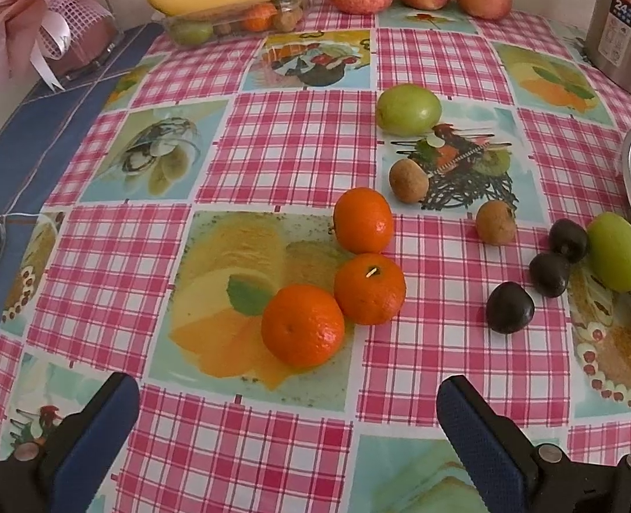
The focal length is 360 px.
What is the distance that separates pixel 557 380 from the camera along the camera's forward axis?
15.7 cm

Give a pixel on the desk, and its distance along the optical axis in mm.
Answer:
(279, 473), 153 mm

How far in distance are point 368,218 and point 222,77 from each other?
0.755 feet

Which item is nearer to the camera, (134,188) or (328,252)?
(328,252)

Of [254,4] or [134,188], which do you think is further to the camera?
[254,4]

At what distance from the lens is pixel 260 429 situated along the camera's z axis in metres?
0.165

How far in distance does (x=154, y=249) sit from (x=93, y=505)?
0.575 feet

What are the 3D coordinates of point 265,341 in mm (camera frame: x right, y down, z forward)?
(-23, 40, 166)

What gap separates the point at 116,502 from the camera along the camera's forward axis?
14.4 centimetres

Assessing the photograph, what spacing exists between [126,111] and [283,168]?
207 mm

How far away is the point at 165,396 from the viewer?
0.581 feet

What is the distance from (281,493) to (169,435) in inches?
2.70

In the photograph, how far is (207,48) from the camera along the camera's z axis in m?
0.352

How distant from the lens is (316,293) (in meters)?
0.166

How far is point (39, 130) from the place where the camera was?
0.343 m

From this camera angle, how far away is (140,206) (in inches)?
9.59

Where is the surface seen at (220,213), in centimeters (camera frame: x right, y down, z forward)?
(-6.3, -2.9, 23.1)

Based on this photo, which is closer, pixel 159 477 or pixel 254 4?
pixel 159 477
